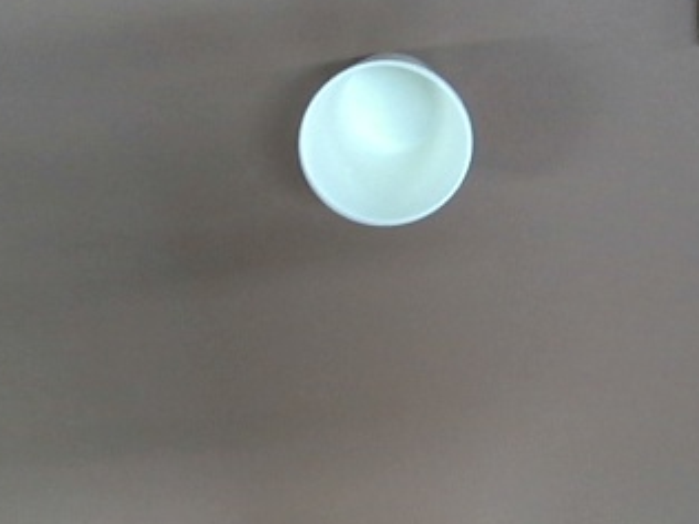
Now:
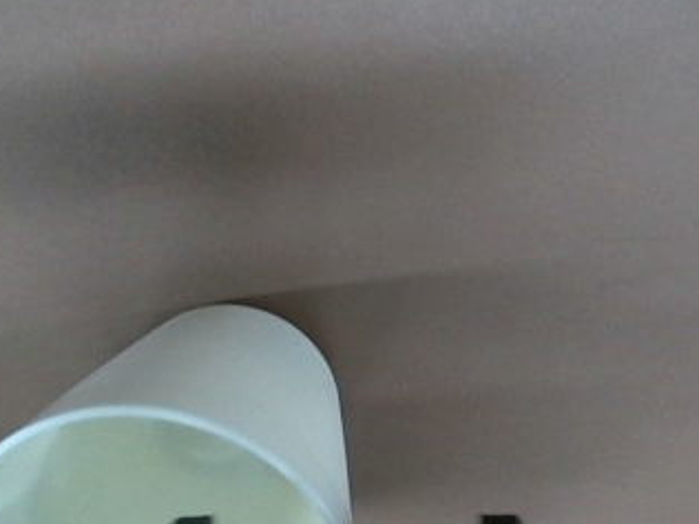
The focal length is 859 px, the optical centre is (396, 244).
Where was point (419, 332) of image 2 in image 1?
[485, 69]
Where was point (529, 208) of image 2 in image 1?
[542, 6]
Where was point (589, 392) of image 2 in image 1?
[569, 103]
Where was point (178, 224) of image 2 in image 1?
[370, 11]
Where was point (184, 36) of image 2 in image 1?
out of view
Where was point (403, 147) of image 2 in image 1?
out of view
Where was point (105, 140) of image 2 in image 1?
out of view
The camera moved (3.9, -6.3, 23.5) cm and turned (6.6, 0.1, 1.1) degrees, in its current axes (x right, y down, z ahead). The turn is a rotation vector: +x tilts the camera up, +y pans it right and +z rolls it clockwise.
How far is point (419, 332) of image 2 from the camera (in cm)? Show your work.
Match in image 1: (485, 69)
Lens distortion: small
With the camera's turn undone = (485, 69) rotated by (-6.6, -0.1, -1.1) degrees = (480, 169)
Disparity in y = 169 - 332 = -163 px
Pixels from centre = 169 - 244 = -75 px
Depth = (focal length · move down - pixels from centre · move ahead) / disparity = (859 · (-6.3) - (-75) · 23.5) / (-163) = (-5411.7 - (-1762.5)) / (-163) = -3649.2 / (-163) = 22.4 cm
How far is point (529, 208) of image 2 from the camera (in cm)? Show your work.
Match in image 1: (542, 6)
Lens distortion: small
With the camera's turn undone = (542, 6) rotated by (-6.6, -0.1, -1.1) degrees = (533, 107)
Disparity in y = 107 - 208 = -101 px
Pixels from centre = 107 - 244 = -137 px
Depth = (focal length · move down - pixels from centre · move ahead) / disparity = (859 · (-6.3) - (-137) · 23.5) / (-101) = (-5411.7 - (-3219.5)) / (-101) = -2192.2 / (-101) = 21.7 cm
